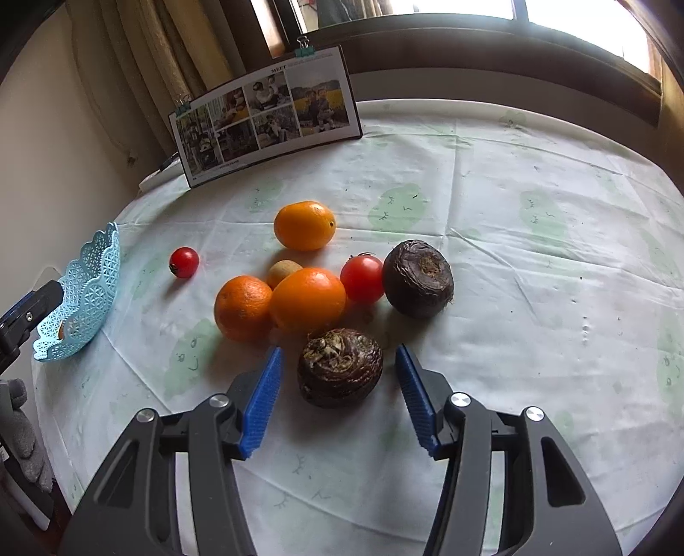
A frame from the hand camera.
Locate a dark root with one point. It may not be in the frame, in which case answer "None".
(x=340, y=368)

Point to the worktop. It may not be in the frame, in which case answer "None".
(x=535, y=257)

